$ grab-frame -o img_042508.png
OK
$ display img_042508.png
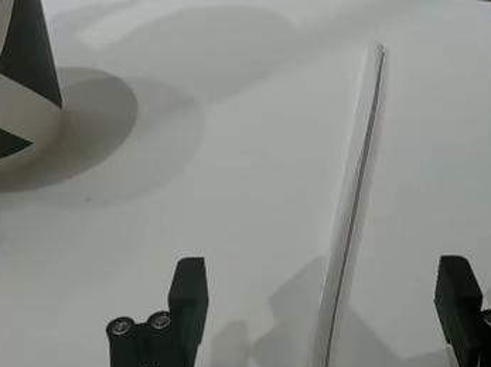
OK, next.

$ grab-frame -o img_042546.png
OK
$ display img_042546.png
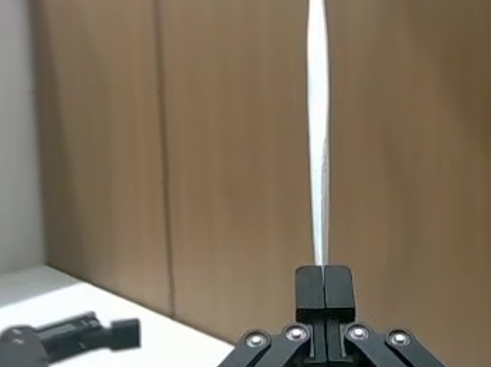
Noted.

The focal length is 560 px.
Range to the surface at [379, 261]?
42.4 centimetres

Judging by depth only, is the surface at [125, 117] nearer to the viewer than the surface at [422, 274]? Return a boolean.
False

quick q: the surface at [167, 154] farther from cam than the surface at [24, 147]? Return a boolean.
False

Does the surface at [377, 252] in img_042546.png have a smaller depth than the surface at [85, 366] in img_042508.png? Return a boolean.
False

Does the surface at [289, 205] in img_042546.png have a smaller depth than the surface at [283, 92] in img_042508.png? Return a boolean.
False

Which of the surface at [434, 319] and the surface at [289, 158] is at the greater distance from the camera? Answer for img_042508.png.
The surface at [289, 158]

